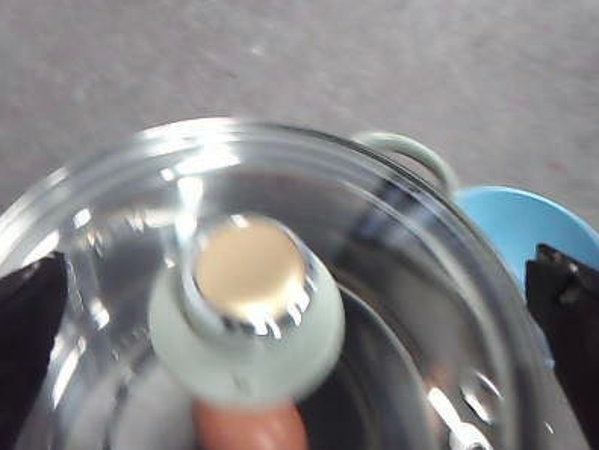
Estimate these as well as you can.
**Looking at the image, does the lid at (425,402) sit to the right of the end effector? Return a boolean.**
true

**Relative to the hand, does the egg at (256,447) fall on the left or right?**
left

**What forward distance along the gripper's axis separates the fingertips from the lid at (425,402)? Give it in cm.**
about 14.1 centimetres

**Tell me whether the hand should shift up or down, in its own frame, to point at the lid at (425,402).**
down

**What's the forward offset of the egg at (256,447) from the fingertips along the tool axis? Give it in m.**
about 0.126 metres

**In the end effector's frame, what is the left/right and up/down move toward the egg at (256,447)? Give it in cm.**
left by 2.0 centimetres; down by 17.0 centimetres

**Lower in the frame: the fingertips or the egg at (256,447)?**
the egg at (256,447)

